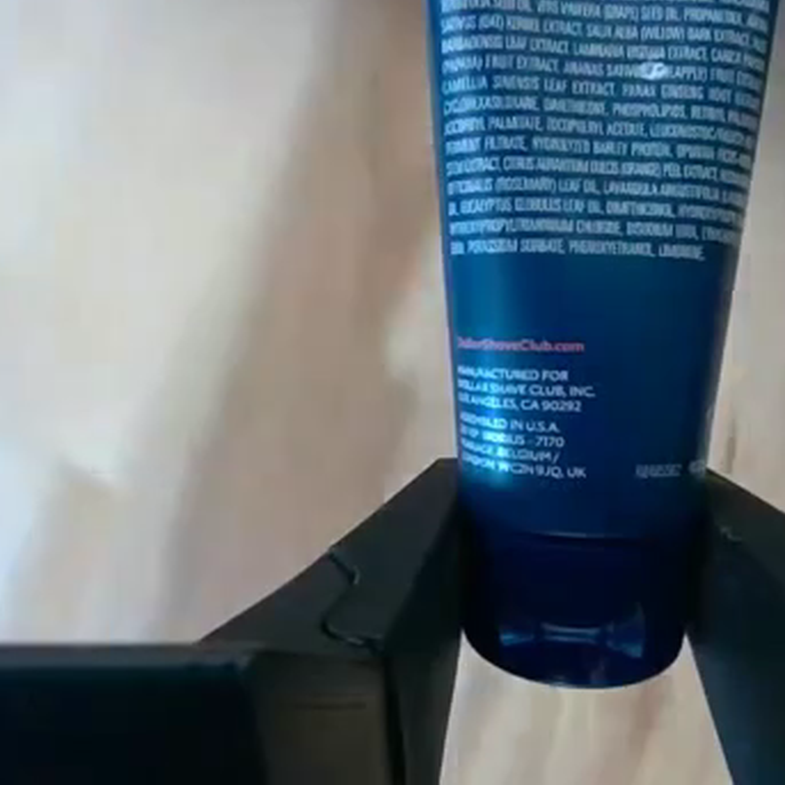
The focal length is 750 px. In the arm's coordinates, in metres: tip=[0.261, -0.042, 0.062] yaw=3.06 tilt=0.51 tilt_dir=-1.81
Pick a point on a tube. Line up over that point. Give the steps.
Tube: pixel (598, 56)
Going straight down, the gripper lands at: (567, 510)
Gap right in the image: about -0.004 m
Gap up in the image: about 0.045 m
Image right, in the arm's axes = (cos(yaw), sin(yaw)) = (cos(3.06), sin(3.06)) = (-0.997, 0.082)
Image up, in the arm's axes = (-sin(yaw), cos(yaw)) = (-0.082, -0.997)
Move = gap right * image right + gap up * image up = -0.004 * (-0.997, 0.082) + 0.045 * (-0.082, -0.997) = (0.000, -0.045) m
New position = tip + move = (0.261, -0.042) + (0.000, -0.045) = (0.261, -0.087) m
Distance to move = sqrt(0.000^2 + (-0.045)^2) = 0.045 m
Lined up before moving (within 0.02 m)? 0.045 >= 0.02, so no
